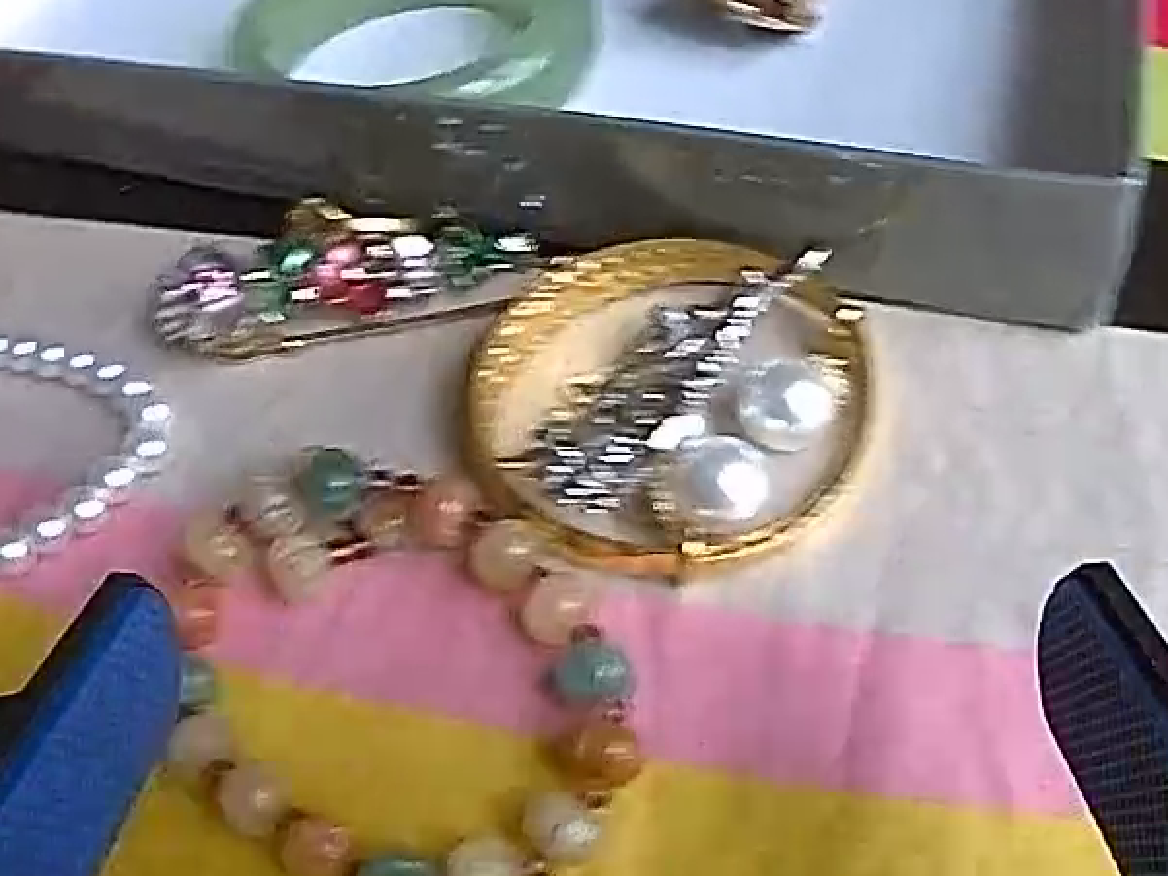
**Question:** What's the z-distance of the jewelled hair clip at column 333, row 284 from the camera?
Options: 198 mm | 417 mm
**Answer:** 198 mm

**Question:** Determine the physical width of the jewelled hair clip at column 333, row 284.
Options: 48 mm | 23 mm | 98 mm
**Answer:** 23 mm

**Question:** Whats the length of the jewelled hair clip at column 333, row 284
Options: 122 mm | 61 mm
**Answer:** 61 mm

